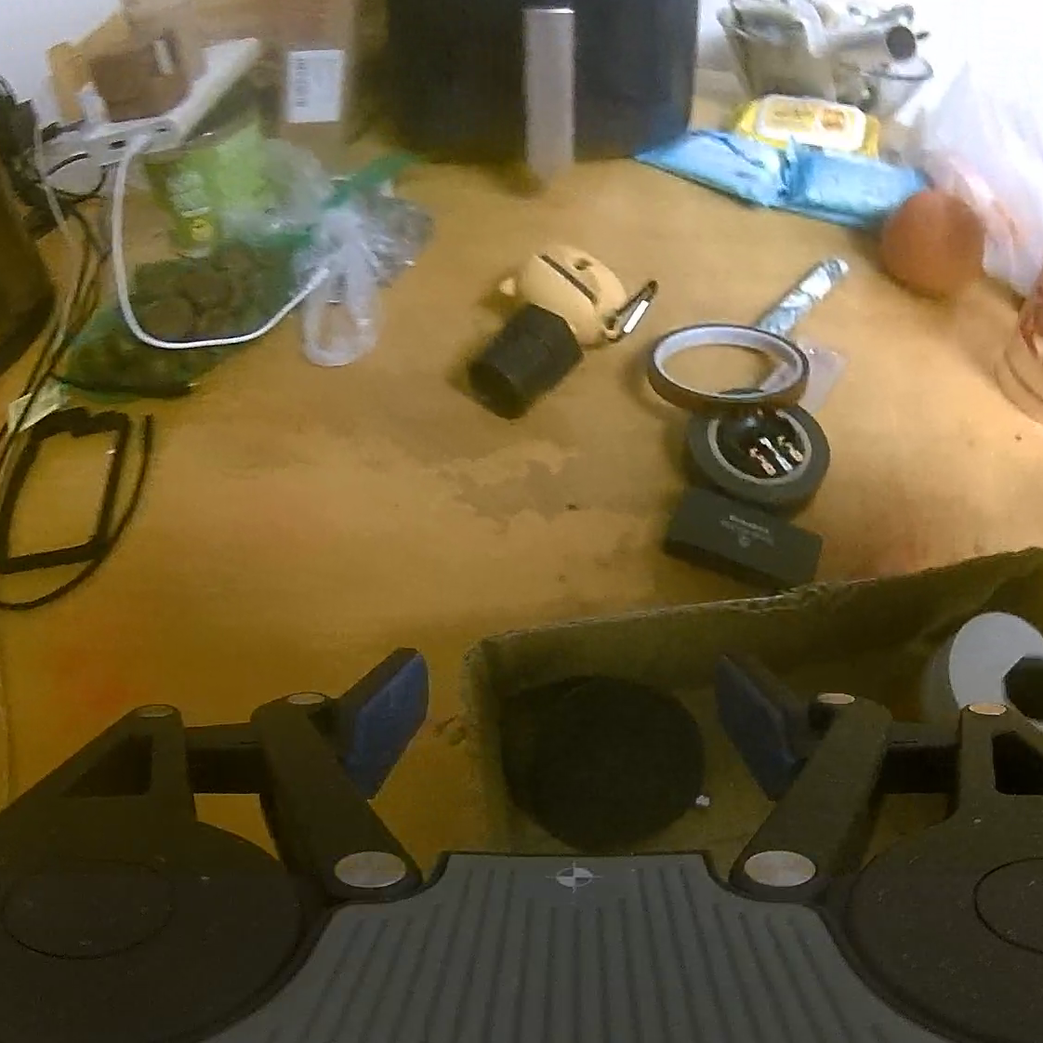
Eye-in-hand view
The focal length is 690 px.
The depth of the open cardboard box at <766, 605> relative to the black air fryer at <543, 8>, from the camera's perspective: closer.
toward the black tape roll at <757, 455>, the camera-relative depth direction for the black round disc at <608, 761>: farther
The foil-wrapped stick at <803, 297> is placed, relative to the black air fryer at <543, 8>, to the right in this shot.
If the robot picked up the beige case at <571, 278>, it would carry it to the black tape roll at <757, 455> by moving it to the right in the frame.
